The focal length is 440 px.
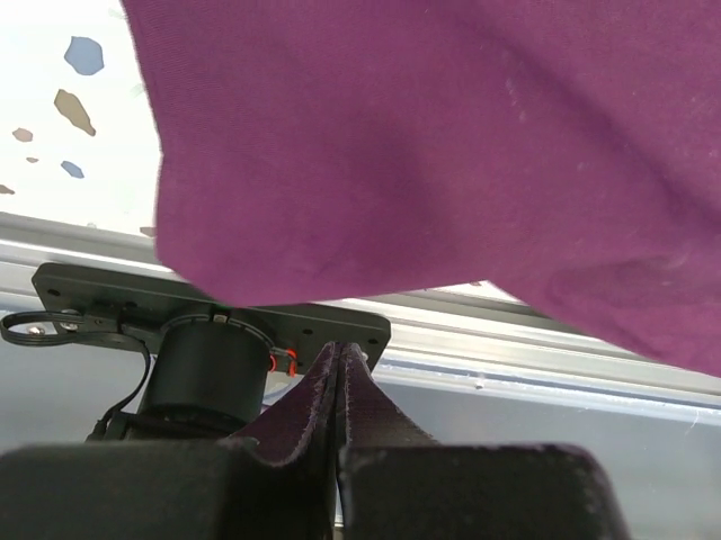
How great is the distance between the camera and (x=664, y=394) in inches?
13.41

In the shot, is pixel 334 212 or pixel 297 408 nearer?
pixel 297 408

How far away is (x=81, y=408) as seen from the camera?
389 millimetres

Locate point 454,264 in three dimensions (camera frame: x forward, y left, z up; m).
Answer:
(0.217, -0.043, 0.004)

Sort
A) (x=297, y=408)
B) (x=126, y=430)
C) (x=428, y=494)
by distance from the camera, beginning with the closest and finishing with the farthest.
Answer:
1. (x=428, y=494)
2. (x=297, y=408)
3. (x=126, y=430)

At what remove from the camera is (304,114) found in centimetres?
16.5

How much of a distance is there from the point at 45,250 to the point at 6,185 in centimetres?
4.1

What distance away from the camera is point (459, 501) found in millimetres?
31

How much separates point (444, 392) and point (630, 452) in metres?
0.24

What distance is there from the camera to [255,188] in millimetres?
187

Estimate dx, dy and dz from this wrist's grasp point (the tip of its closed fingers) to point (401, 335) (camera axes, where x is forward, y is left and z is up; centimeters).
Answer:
(13.4, -3.0, -1.6)

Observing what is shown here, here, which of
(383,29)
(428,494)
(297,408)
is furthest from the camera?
(383,29)

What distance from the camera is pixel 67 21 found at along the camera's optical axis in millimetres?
145

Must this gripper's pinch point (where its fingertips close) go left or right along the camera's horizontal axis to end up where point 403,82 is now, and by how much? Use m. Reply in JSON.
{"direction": "right", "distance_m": 0.021}

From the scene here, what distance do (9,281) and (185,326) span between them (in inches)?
4.60

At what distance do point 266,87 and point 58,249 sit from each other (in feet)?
0.51

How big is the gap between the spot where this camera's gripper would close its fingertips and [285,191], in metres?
0.08

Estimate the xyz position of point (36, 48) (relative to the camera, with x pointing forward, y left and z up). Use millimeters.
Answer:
(152, 115, 78)

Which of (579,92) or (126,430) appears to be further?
(126,430)

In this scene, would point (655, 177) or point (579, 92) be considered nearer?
point (579, 92)

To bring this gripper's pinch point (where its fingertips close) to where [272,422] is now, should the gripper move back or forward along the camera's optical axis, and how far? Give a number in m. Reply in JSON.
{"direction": "back", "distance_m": 0.068}

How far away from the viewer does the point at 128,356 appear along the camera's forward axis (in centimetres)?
31.5

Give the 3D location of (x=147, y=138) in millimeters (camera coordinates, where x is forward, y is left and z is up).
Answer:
(179, 91, 55)

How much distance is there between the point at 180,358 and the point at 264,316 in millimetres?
54

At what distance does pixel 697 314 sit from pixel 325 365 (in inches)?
9.71

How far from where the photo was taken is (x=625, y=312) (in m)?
0.25

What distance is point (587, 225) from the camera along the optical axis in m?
0.20
